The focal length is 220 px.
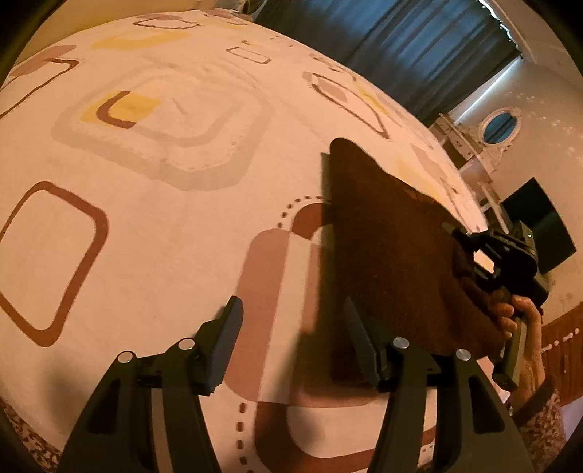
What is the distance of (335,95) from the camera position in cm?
44.8

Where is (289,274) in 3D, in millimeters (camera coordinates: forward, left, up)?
(152, 3, -20)

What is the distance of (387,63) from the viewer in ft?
6.083

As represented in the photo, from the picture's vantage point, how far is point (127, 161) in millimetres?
131

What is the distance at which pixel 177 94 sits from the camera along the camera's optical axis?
198mm

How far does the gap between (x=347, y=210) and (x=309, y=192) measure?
0.041m

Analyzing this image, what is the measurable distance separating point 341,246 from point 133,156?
0.601ft

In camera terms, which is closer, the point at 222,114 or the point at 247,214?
the point at 247,214

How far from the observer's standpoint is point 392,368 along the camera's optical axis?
69 millimetres

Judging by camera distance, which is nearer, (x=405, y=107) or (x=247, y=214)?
(x=247, y=214)

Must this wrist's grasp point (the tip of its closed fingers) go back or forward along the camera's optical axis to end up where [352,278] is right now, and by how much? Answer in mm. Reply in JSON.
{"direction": "forward", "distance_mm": 23}

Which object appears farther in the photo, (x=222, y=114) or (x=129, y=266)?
(x=222, y=114)

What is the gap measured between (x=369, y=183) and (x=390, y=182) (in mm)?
48

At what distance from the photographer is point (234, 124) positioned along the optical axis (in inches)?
8.28

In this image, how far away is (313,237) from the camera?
17.9cm

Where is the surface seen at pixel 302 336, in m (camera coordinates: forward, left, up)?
(0.133, -0.006, -0.058)

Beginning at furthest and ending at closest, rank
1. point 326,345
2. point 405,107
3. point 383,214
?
point 405,107, point 383,214, point 326,345

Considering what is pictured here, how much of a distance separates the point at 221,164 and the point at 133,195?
0.078 m

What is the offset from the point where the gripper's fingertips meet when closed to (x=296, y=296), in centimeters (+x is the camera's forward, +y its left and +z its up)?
(1.5, -0.2, 0.1)

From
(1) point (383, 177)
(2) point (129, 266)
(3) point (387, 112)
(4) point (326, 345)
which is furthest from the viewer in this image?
(3) point (387, 112)

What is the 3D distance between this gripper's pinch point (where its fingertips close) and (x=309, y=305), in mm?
20

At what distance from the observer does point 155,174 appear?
0.455 ft

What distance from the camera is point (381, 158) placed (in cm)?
35.7

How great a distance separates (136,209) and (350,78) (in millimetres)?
1043

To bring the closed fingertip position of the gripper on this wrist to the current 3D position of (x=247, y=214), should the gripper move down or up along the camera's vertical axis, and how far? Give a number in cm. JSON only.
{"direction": "up", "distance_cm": 5.7}

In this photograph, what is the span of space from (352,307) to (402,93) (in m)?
3.123

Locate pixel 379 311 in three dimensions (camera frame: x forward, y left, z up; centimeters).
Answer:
(13.9, -5.8, -4.5)
